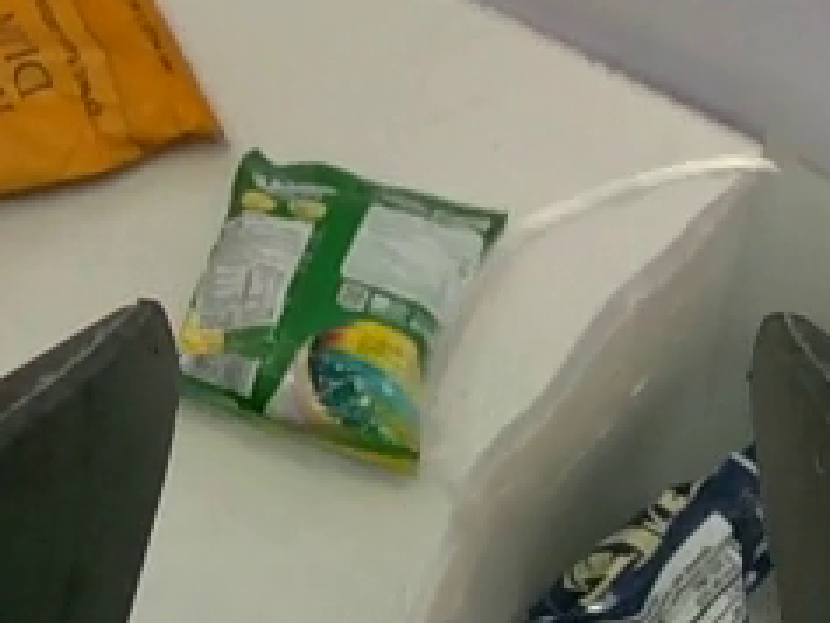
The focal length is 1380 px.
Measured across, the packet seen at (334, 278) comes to 12cm.
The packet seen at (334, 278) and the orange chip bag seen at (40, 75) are 20cm apart.
